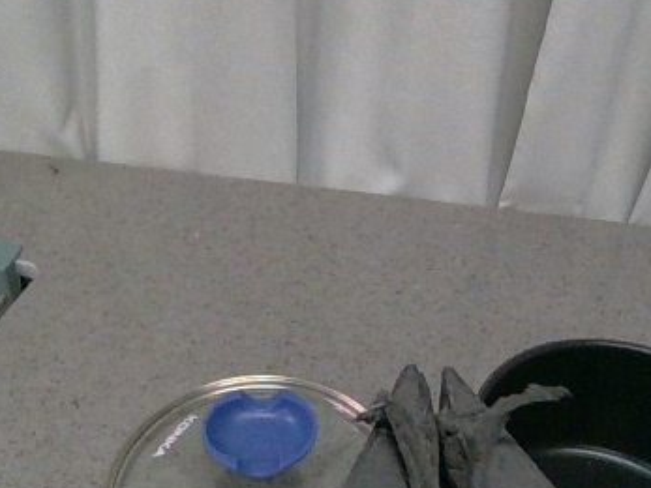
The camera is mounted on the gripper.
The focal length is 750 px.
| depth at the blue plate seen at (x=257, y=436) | 40.3 centimetres |
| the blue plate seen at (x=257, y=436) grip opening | 6.0 centimetres |
